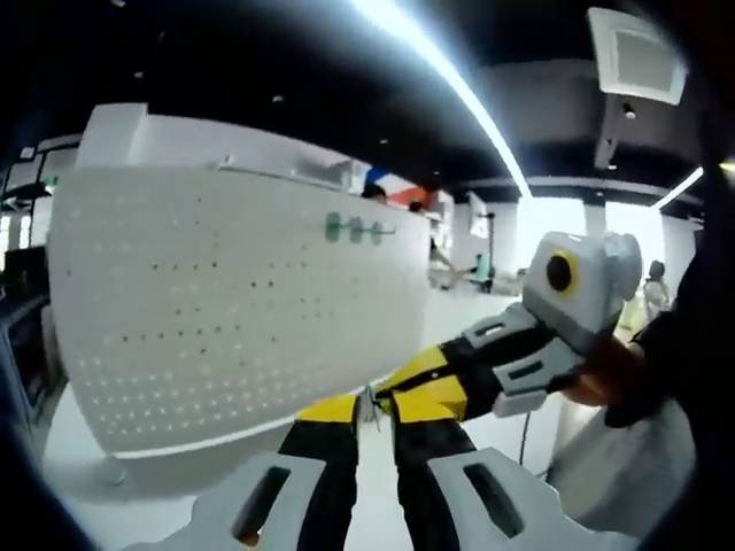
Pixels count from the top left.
<question>How far are point (508,280) and point (461,238) from each other in centimeters? Answer in JSON.</question>
<answer>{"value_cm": 208}</answer>
<question>Give the 3D distance separating point (340,158) and point (325,359). [centimeters] Answer in JSON.</question>
<answer>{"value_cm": 342}</answer>
<question>How far does point (508,280) lie from the point of view of this shot in centimeters? Answer in JSON.</question>
<answer>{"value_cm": 311}</answer>
<question>need distance point (237,137) to point (175,281)
[centimeters] Answer in JSON.</question>
<answer>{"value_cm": 285}</answer>
<question>Which is the far one, point (521,142) or point (175,281)? Answer in JSON.</question>
<answer>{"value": "point (521,142)"}</answer>
<question>Next: depth of point (461,238) minus depth of point (237,137). [centimeters] Answer in JSON.</question>
<answer>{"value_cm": 284}</answer>
<question>Point (340,158) nearer to the lens than point (325,359)? Answer in JSON.</question>
<answer>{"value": false}</answer>
